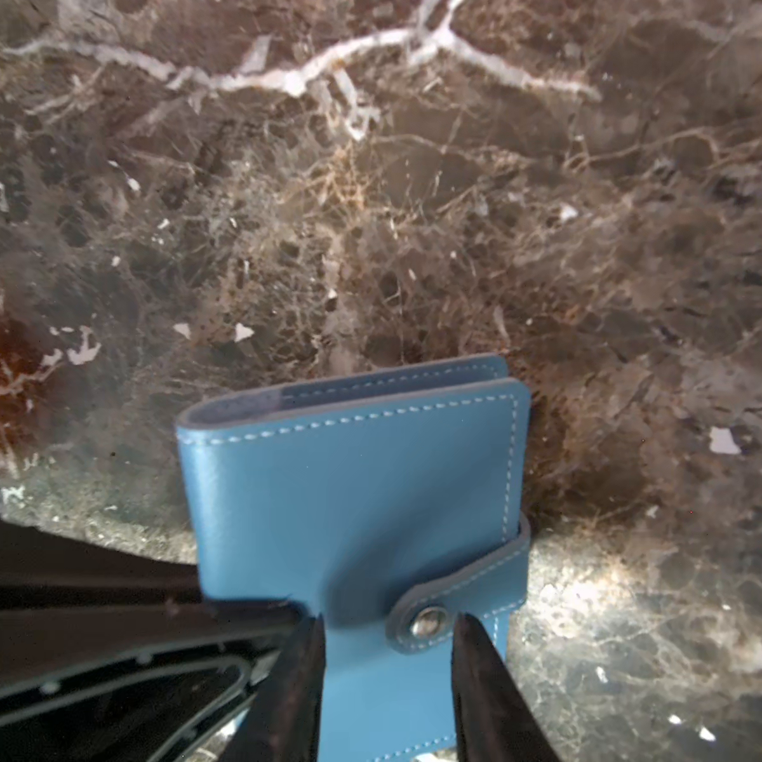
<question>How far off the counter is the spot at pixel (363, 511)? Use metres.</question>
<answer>0.051 metres</answer>
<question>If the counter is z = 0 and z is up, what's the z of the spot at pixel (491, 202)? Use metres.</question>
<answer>0.000 metres</answer>
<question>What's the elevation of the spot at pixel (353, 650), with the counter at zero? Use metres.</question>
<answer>0.047 metres</answer>
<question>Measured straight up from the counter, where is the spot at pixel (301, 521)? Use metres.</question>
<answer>0.058 metres</answer>
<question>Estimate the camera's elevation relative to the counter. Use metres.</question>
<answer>0.130 metres</answer>
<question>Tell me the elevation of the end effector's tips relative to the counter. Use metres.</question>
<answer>0.051 metres</answer>
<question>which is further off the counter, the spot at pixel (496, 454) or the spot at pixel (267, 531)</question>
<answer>the spot at pixel (267, 531)</answer>
